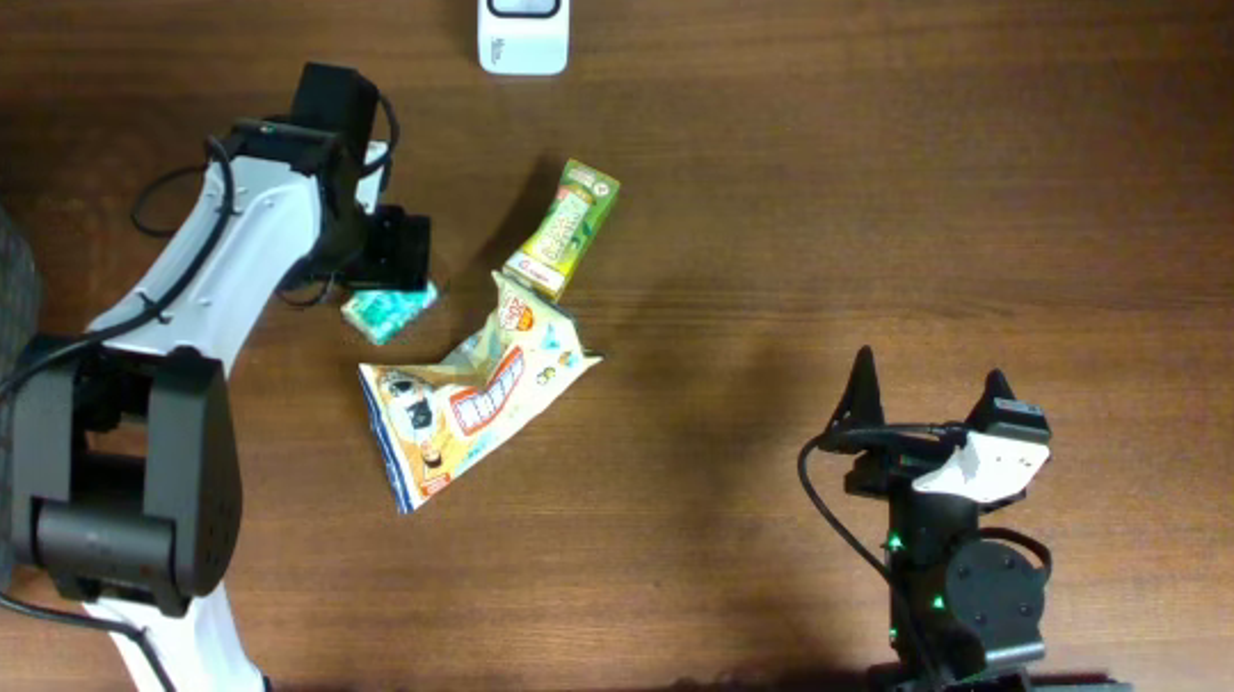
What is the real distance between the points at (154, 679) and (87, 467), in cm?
15.8
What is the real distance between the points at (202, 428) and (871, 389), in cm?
46.2
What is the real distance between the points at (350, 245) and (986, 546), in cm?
46.5
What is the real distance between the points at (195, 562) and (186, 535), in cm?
1.4
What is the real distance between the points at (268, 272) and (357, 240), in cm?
18.8
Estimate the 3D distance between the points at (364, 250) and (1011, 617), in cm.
49.9
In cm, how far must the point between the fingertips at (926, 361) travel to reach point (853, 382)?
5.8
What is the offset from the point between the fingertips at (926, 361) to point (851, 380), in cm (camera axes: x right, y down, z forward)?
-5.8, 1.3, -0.7
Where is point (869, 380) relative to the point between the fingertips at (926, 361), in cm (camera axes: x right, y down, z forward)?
-5.3, 1.0, -3.4
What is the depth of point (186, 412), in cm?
46.9
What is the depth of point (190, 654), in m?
0.569
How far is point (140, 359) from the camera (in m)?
0.491
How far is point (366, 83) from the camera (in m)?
0.753
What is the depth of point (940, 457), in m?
0.695
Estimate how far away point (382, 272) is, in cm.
81.4
